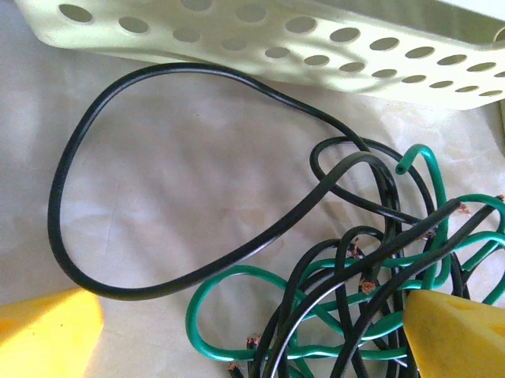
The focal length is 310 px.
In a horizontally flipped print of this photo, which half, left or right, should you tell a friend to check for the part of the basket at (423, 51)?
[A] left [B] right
[A] left
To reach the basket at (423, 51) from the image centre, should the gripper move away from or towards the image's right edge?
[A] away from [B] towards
[B] towards
